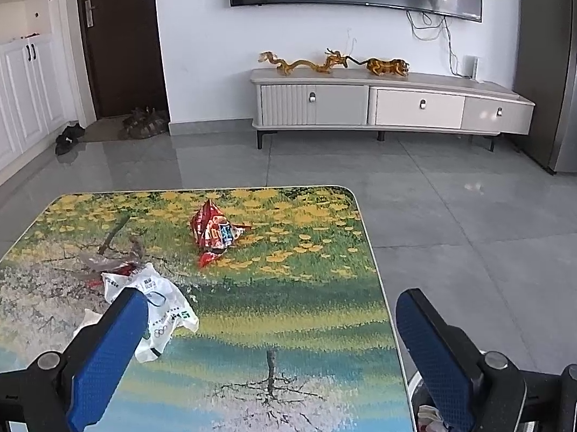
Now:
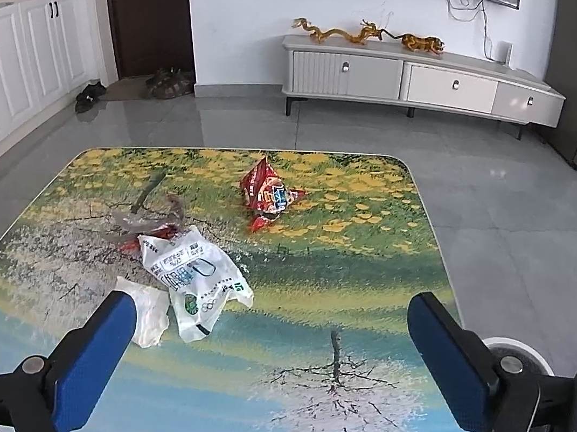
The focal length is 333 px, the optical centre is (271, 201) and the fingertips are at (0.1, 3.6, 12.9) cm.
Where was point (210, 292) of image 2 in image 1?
[160, 320]
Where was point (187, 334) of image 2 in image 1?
[142, 356]
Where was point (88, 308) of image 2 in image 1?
[61, 336]
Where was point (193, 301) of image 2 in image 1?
[146, 328]
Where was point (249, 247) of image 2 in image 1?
[198, 280]
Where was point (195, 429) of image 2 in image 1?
out of view
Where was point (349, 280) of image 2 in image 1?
[287, 305]
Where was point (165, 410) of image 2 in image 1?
[124, 420]
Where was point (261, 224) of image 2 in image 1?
[208, 258]
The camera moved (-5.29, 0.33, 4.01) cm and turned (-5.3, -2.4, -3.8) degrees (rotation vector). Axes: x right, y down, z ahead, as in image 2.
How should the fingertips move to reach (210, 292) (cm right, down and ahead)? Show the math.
Same point in image 1: (160, 320)
Lens distortion: too large to triangulate
Estimated depth ≈ 28.7 cm
Right of the camera ≈ -5.5 cm
Down from the camera ≈ 8.1 cm
Offset = (right, down, depth) - fingertips = (-5.5, 8.1, 28.7) - (0.1, 3.6, 12.9) = (-5.6, 4.5, 15.8) cm
If I closed now, would that point be between the fingertips? no
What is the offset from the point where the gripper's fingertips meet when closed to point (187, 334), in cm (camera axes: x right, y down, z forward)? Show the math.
Same point in image 1: (142, 356)
Lens distortion: too large to triangulate
Estimated depth ≈ 26.4 cm
Right of the camera ≈ -7.2 cm
Down from the camera ≈ 11.5 cm
Offset = (right, down, depth) - fingertips = (-7.2, 11.5, 26.4) - (0.1, 3.6, 12.9) = (-7.3, 7.9, 13.5) cm
If I closed now, would that point be between the fingertips? no
